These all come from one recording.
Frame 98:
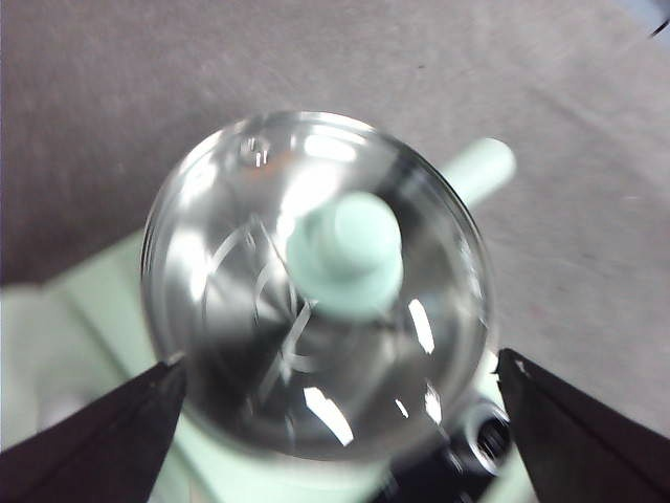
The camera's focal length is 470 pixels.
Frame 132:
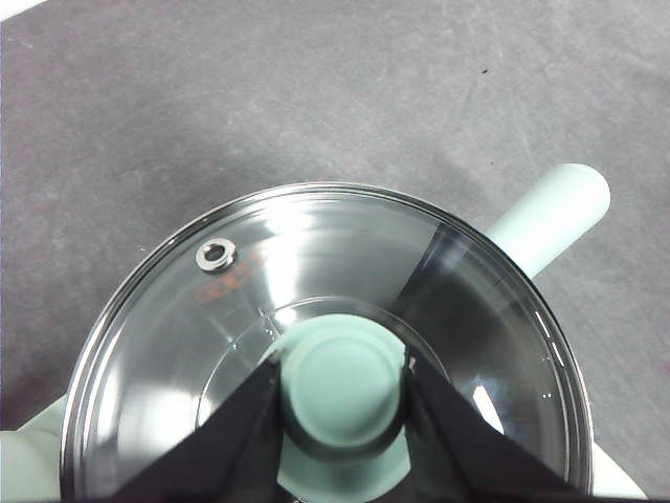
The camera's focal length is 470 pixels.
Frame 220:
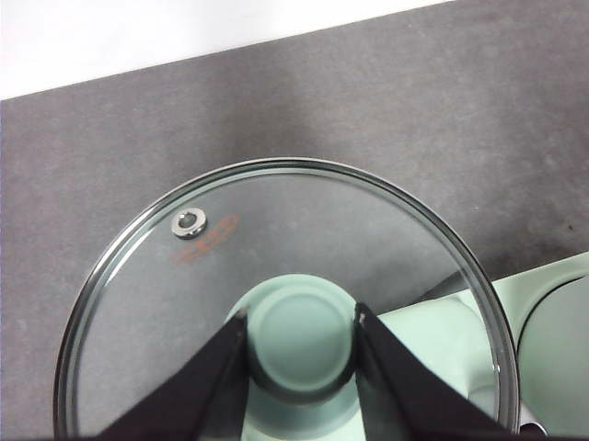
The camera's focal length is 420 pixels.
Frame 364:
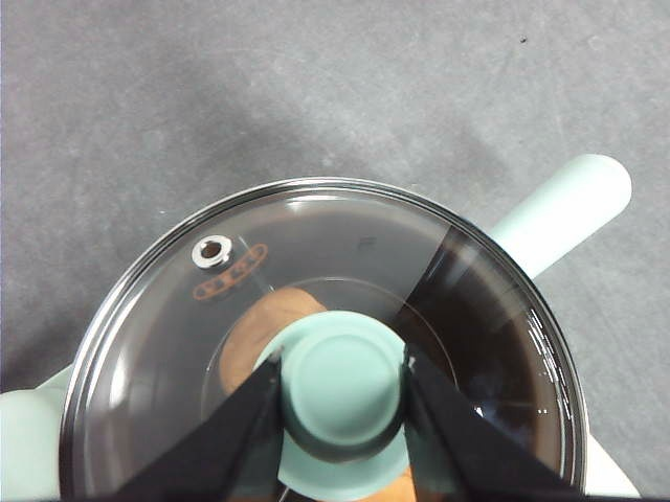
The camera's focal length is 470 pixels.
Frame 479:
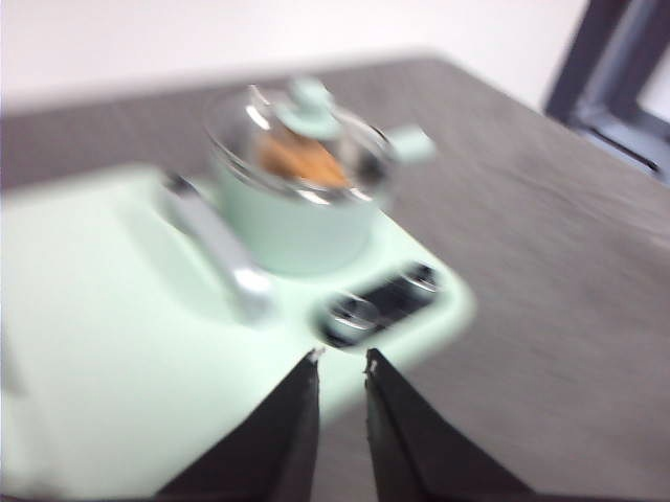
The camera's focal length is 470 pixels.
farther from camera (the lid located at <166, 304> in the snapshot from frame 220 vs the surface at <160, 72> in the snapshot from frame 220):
The surface at <160, 72> in the snapshot from frame 220.
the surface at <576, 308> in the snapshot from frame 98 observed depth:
41.9 centimetres.
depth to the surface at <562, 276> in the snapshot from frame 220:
32.0 centimetres.
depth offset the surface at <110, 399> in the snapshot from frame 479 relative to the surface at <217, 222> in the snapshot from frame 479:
-6.4 centimetres.
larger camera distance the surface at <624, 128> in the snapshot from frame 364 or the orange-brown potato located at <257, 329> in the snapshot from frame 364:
The surface at <624, 128> in the snapshot from frame 364.
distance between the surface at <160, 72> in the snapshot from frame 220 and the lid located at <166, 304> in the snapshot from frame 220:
35.3 centimetres.
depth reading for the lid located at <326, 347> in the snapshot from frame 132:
10.7 centimetres.
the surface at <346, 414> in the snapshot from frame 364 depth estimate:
10.3 centimetres.
